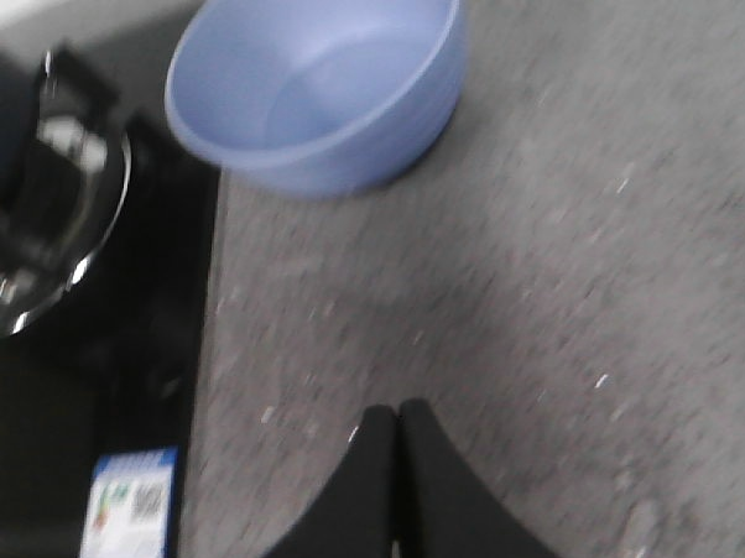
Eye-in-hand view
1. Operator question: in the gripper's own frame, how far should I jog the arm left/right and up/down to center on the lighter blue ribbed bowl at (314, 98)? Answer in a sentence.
Aligning the claw with the lighter blue ribbed bowl at (314, 98) in the end effector's frame takes 4.6 centimeters to the left and 4.8 centimeters up.
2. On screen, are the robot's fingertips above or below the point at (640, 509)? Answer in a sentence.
The robot's fingertips appear above the point at (640, 509) in the photo.
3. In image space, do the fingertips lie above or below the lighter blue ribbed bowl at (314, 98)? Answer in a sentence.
In the 2D image, the fingertips are below the lighter blue ribbed bowl at (314, 98).
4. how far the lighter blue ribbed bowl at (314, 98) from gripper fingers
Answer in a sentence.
The lighter blue ribbed bowl at (314, 98) is 27.2 centimeters away.
